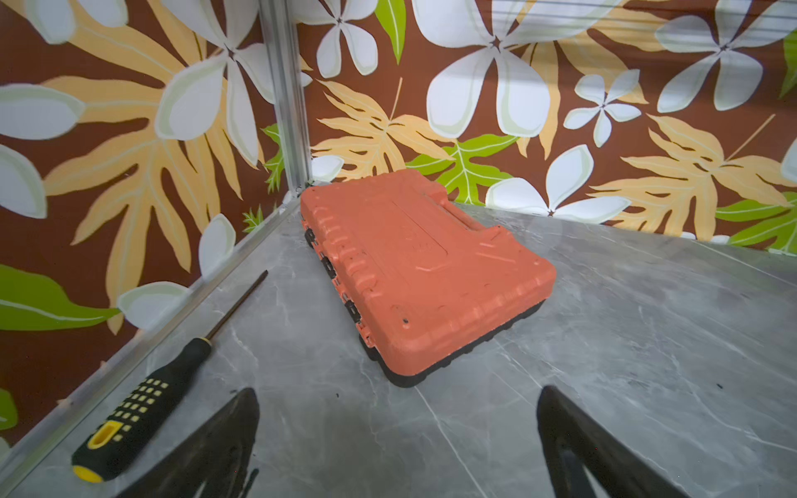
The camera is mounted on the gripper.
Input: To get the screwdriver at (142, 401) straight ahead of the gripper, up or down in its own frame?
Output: down
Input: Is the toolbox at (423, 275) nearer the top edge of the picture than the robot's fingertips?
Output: yes
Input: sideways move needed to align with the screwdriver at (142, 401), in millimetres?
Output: 172 millimetres left
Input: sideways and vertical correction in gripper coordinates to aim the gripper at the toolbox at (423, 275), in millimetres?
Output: 24 millimetres right / 48 millimetres down
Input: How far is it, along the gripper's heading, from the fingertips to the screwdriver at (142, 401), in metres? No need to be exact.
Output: ~0.06 metres
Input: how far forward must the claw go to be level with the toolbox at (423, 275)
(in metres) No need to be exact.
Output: ~0.15 metres
